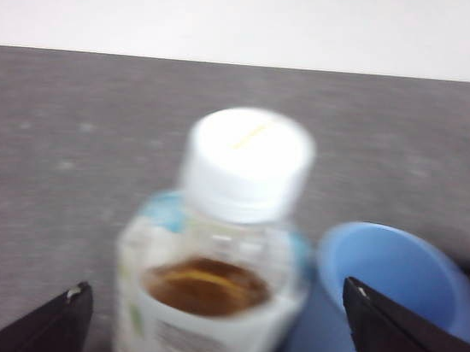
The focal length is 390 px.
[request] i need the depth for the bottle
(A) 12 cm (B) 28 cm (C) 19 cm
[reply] A
